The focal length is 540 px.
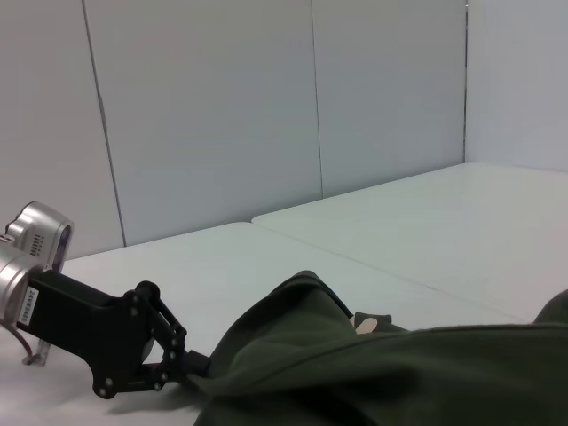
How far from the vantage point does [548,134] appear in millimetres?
1058

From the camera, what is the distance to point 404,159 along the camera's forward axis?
1.148 metres

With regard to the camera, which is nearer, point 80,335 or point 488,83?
point 80,335

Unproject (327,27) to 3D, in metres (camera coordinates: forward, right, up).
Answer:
(0.978, 0.069, 0.339)

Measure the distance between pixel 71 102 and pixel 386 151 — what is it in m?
0.618

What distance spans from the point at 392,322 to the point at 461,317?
0.219 feet

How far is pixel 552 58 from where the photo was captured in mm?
1017

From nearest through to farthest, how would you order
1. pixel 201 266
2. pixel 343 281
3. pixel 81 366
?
pixel 81 366, pixel 343 281, pixel 201 266

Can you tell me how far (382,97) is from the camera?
108.1 cm

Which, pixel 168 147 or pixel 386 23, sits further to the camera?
pixel 386 23

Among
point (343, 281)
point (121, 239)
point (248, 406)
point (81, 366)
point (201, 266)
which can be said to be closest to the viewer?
point (248, 406)

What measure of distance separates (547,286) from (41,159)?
2.190 feet

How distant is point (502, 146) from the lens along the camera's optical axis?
115.3 centimetres

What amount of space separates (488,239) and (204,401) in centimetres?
47.8

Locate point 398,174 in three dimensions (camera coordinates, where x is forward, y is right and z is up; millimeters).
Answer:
(1149, 234, 86)

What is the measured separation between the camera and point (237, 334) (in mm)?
443

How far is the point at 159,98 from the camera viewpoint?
2.748 feet

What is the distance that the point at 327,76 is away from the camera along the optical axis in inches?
39.34

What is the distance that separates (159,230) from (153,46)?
28.5cm

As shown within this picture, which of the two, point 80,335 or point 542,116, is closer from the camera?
point 80,335

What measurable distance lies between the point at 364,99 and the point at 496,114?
30.3cm

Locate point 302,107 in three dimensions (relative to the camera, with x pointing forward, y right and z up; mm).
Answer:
(984, 24, 196)

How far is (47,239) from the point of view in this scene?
490 mm
